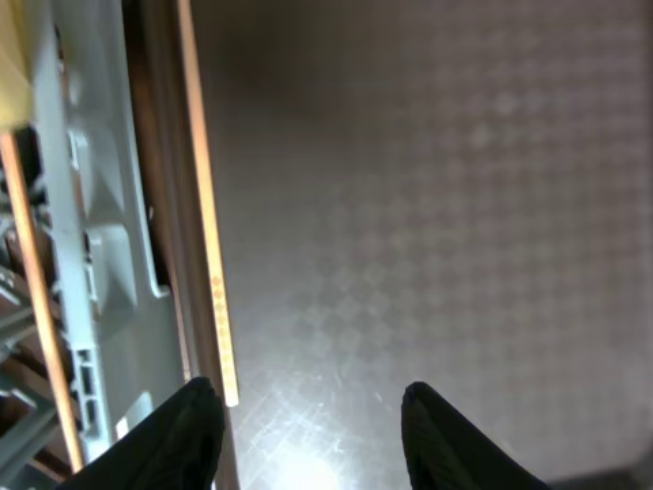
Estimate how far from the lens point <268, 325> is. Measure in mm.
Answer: 250 millimetres
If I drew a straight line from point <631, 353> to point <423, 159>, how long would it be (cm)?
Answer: 18.7 centimetres
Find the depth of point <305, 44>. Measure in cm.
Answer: 24.4 centimetres
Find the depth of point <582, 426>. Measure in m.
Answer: 0.288 metres
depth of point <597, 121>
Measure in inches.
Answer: 10.9 inches
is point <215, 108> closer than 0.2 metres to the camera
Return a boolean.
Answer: false
